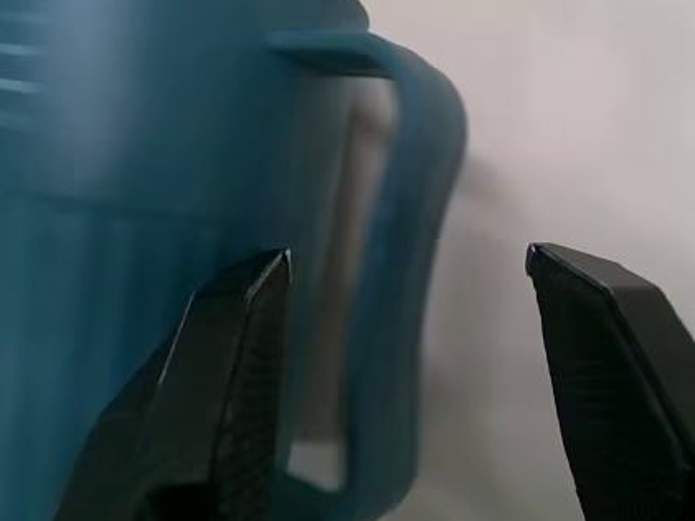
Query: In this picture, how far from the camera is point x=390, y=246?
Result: I'd estimate 95 mm.
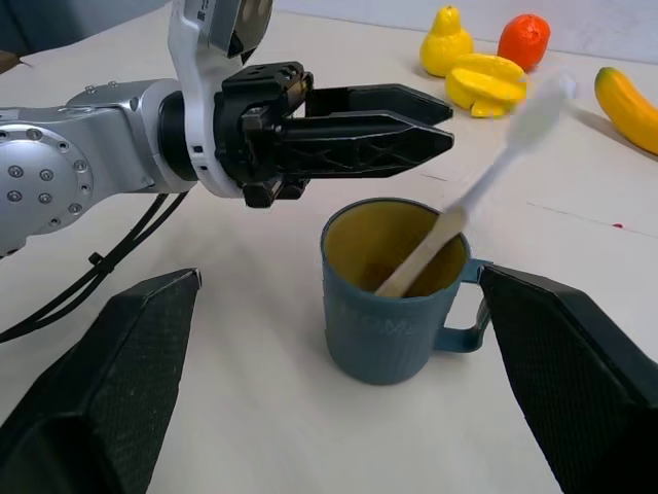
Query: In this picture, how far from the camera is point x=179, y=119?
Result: I'd estimate 204 mm.
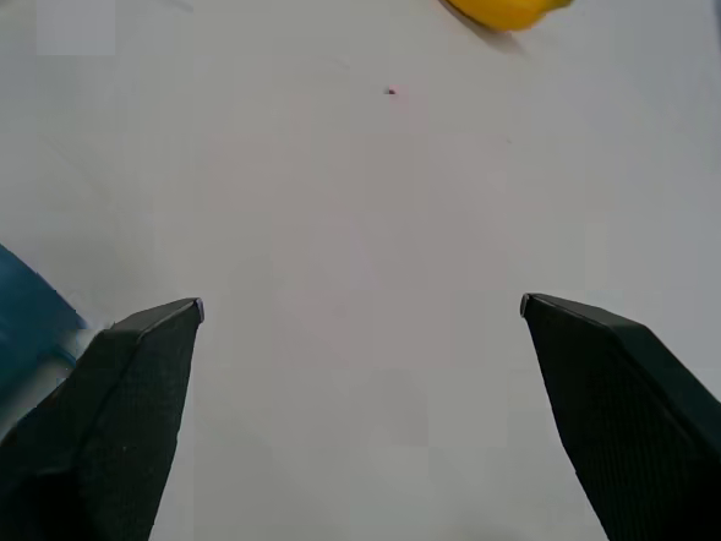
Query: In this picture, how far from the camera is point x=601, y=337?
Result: I'd estimate 73 mm.
